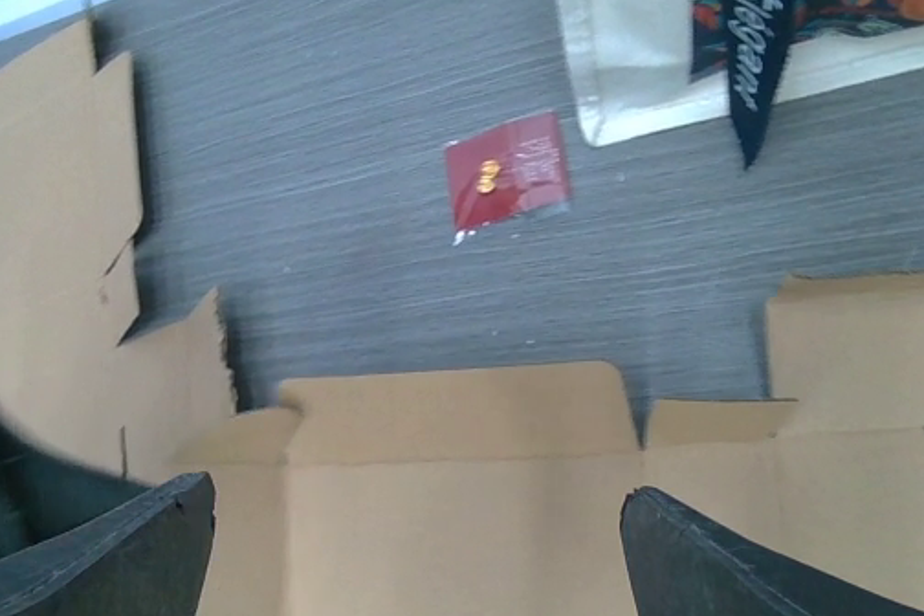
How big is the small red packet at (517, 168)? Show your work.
Actual size ≈ 7.0 cm
Edges: (450, 193), (564, 152)
Size in pixels = √((564 - 450)² + (193 - 152)²) = 121 px
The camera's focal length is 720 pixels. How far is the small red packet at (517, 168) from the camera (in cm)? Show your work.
Depth = focal length × actual size / size in pixels = 720 × 7.0 / 121 = 41.7 cm
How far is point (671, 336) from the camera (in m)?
0.366
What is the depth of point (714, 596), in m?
0.103
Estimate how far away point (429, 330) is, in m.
0.421
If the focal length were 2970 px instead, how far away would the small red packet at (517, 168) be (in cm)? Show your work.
Depth = focal length × actual size / size in pixels = 2970 × 7.0 / 121 = 171.8 cm
